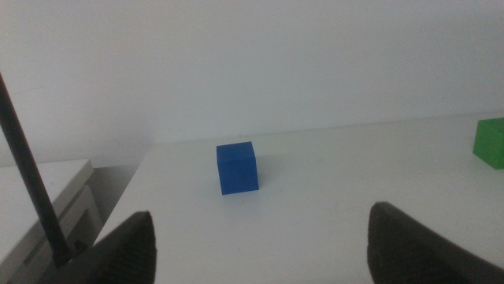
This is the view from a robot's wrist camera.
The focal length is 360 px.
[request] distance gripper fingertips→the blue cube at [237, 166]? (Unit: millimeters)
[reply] About 350 millimeters.
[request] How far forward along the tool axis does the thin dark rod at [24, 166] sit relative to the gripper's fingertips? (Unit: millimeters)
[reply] About 278 millimeters.
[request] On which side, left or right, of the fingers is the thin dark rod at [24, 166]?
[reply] Left.
